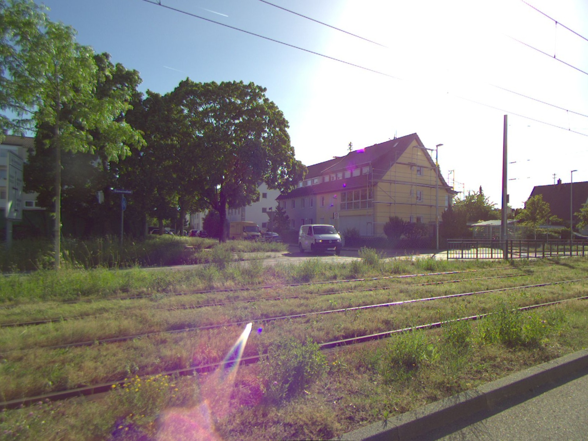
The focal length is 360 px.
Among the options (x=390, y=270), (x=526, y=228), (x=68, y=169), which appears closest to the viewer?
(x=390, y=270)

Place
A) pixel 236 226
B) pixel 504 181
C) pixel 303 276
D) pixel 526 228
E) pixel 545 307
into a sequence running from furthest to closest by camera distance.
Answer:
pixel 236 226 > pixel 526 228 > pixel 504 181 > pixel 303 276 > pixel 545 307

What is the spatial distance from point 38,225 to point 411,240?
26757mm

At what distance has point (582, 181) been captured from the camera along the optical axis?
5520cm

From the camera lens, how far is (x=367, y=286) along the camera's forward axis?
338 inches

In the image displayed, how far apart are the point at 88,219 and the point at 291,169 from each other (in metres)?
14.5

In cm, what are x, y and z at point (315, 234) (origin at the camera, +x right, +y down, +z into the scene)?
(141, 87, 2324)

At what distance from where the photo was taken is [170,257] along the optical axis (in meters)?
16.3

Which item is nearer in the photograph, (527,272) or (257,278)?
(257,278)

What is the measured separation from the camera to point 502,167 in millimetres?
30806

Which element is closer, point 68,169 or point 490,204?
point 68,169

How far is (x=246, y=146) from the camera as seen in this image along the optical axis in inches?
949

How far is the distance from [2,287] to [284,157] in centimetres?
2012

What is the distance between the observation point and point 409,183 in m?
38.9

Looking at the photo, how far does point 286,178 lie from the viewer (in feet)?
97.4

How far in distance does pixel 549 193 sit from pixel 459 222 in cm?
3410

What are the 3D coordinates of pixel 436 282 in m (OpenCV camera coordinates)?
(3.69, 1.55, 9.13)

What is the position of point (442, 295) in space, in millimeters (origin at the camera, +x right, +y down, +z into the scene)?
(3033, 1470, 7200)

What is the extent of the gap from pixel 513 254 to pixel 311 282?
493 inches

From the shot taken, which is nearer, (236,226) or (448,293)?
(448,293)

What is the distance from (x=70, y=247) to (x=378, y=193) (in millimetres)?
28244

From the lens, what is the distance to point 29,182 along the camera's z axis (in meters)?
19.9

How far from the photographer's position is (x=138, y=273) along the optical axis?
9.08 meters
